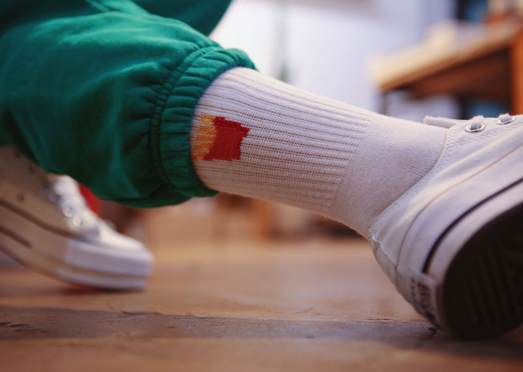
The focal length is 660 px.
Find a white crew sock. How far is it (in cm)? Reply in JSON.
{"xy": [307, 148], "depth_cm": 46.7}
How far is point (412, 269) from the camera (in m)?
0.424
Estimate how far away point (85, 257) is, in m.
0.604
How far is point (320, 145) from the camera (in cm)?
46.6
